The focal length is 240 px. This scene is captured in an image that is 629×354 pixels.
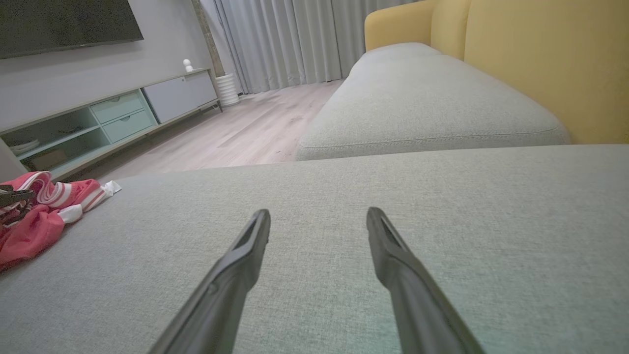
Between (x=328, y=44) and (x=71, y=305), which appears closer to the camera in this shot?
(x=71, y=305)

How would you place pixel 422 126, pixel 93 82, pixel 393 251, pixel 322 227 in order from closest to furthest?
1. pixel 393 251
2. pixel 322 227
3. pixel 422 126
4. pixel 93 82

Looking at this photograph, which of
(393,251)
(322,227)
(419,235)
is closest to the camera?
(393,251)

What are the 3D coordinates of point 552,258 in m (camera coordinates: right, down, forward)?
(0.160, 0.042, 0.157)

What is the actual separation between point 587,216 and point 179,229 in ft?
1.23

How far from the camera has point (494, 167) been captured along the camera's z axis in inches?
10.48

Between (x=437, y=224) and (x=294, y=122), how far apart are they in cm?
190.4

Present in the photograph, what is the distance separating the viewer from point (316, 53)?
3311 mm

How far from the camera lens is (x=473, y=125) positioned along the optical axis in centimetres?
45.1

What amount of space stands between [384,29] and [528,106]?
7.613ft

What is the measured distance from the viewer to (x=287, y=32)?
3.28 metres

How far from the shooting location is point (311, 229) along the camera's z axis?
222 millimetres

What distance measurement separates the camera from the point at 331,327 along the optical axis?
0.485 ft

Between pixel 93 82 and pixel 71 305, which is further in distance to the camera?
pixel 93 82

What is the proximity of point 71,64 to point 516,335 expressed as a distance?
2.82 m

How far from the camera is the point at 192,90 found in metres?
2.51

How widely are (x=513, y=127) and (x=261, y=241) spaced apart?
0.53 m

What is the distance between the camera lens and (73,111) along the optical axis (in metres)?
1.67

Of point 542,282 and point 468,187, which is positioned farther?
point 468,187

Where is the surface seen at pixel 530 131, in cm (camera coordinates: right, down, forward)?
(38.6, -11.7, 42.1)

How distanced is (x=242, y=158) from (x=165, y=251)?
1.33 m

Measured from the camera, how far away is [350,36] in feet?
10.25

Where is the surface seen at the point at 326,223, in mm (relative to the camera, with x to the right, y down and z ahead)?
(10, 25, 226)
